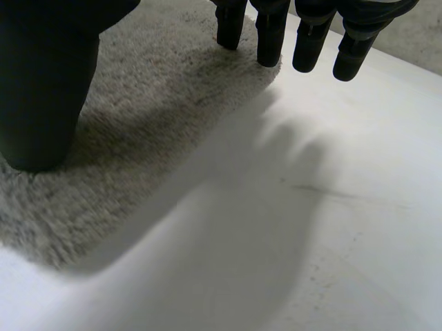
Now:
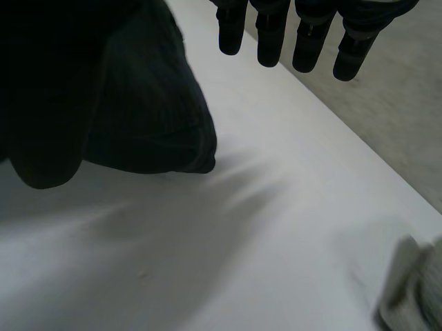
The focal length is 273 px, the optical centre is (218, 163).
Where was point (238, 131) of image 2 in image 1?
[368, 117]
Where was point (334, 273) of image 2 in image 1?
out of view
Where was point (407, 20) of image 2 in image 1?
out of view
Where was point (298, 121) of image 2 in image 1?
[407, 89]
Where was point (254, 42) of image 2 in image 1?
hidden
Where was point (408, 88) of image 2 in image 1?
out of view
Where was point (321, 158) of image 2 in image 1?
out of view
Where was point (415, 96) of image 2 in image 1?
out of view
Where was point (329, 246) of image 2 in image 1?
out of view
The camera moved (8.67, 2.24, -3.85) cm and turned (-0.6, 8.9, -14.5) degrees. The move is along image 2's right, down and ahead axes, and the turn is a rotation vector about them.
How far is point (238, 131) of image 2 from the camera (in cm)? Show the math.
In image 1: (368, 117)
Lens distortion: small
Corrected for the turn = (368, 117) rotated by (0.6, -8.9, 14.5) degrees = (324, 149)
Shift in x = 324 - 238 = 86 px
Pixels from centre = 324 - 218 = 106 px
Depth = (focal length · move right - pixels from centre · move ahead) / shift = (273 · 8.67 - 106 · (-3.85)) / 86 = (2366.91 - (-408.1)) / 86 = 2775.01 / 86 = 32.3 cm
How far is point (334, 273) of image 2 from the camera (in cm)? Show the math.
In image 1: out of view, so can't triangulate
Depth by eye ≈ 24.1 cm
